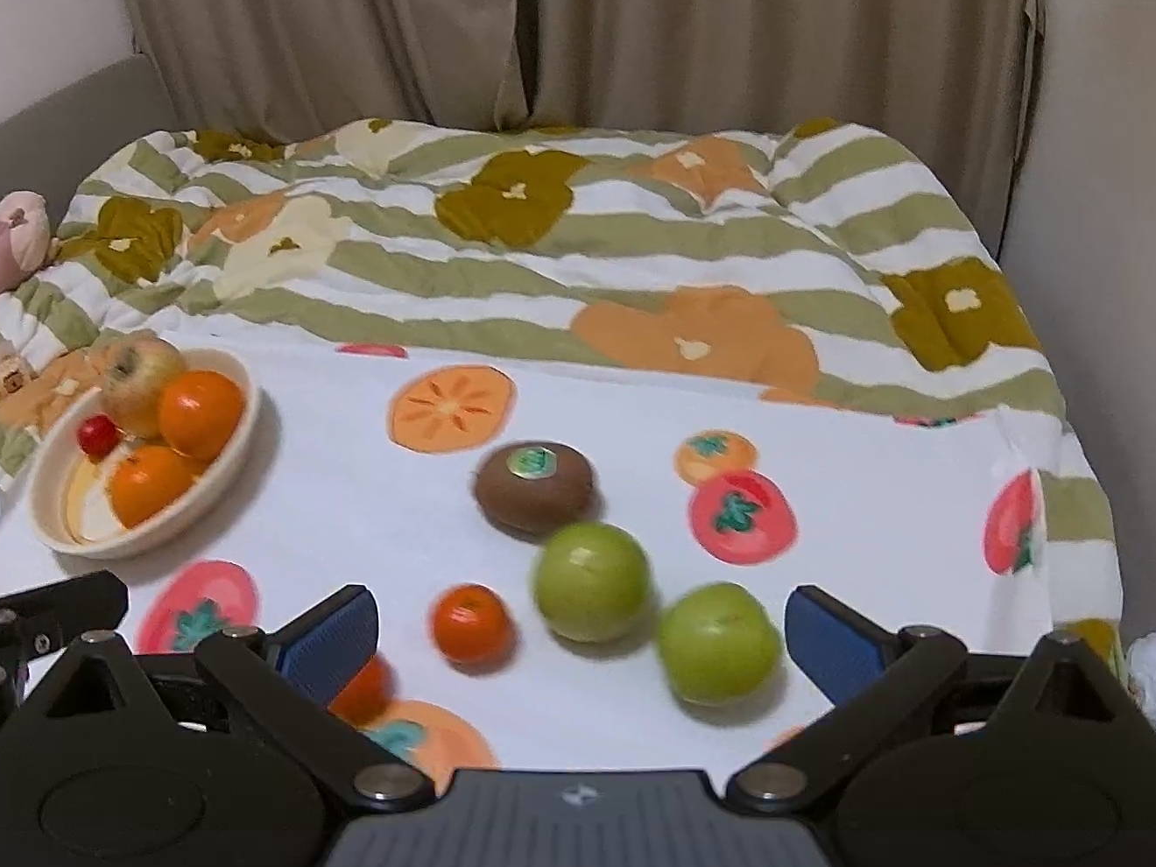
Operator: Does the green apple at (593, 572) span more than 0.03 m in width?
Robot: Yes
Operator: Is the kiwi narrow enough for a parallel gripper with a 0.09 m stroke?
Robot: Yes
